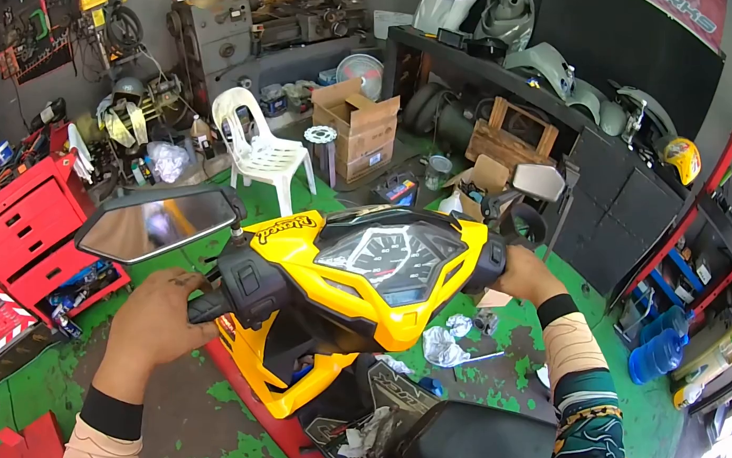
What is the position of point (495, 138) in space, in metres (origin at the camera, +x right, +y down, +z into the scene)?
(0.867, -0.588, 1.969)

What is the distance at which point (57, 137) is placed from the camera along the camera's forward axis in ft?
3.362

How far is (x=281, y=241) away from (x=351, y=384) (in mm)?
645

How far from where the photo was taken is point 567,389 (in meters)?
0.331

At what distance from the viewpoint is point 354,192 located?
227.0 cm

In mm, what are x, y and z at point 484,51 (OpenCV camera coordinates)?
(766, -1078, 1692)

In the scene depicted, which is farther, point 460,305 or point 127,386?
point 460,305

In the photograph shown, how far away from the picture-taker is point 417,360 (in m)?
1.453

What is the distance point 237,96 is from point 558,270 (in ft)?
7.741

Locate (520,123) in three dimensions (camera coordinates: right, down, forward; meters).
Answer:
(1.027, -0.676, 1.877)

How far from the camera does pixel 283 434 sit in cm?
103.0

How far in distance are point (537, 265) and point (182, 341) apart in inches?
20.35

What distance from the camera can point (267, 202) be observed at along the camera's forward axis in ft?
6.421

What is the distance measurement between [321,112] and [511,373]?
1.921m

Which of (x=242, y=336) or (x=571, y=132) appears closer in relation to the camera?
(x=242, y=336)

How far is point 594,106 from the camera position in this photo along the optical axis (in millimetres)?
1351

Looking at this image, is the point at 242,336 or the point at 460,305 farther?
the point at 460,305

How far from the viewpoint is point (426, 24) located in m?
1.973

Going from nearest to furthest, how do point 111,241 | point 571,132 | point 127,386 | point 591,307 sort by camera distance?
point 127,386 → point 111,241 → point 571,132 → point 591,307

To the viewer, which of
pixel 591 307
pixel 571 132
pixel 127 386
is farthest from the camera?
pixel 591 307

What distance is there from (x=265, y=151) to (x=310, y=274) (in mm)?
1624

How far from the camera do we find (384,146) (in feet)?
7.486

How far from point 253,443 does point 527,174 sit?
4.516 ft
